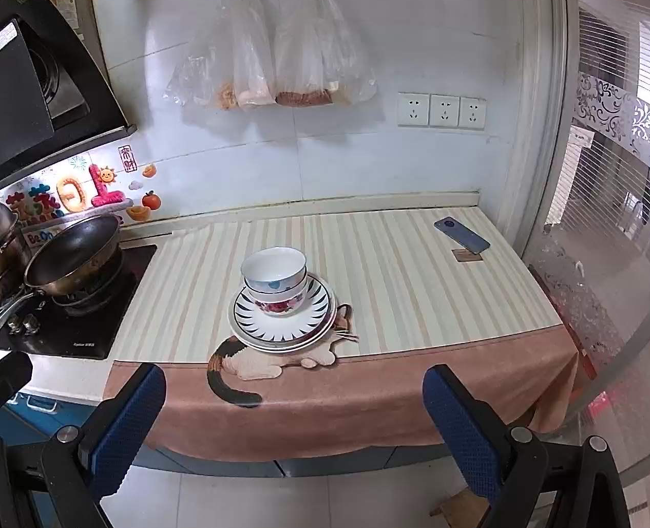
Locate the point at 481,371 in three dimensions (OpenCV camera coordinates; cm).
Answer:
(28.8, 19.0, 50.5)

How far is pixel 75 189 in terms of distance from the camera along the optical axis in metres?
0.745

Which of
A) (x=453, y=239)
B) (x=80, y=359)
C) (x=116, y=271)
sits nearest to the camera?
(x=80, y=359)

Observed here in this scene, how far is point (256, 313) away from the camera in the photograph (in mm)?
593

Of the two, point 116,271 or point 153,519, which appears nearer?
point 116,271

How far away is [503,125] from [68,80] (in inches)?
44.78

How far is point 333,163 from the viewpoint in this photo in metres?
0.819

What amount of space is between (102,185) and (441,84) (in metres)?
0.992

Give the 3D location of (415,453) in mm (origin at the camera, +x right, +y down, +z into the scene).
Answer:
(317, 622, 895)

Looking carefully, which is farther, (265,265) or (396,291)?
(396,291)

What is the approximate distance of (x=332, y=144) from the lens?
0.784m

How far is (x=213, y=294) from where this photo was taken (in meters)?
0.680

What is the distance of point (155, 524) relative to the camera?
0.794 metres

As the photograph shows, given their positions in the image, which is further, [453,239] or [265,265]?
[453,239]

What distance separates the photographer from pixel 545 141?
63.6 cm

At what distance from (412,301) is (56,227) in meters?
1.147

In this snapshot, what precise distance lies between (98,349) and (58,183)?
59.0 centimetres

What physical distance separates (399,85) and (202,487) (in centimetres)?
149.4

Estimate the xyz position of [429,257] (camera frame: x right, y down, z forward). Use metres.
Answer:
(0.255, -0.018, 0.749)

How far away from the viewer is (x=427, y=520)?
0.843 meters

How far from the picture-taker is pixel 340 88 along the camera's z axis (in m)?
0.610

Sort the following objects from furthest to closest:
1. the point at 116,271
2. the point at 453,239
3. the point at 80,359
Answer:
the point at 453,239 > the point at 116,271 > the point at 80,359

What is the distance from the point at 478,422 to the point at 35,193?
122.3 cm
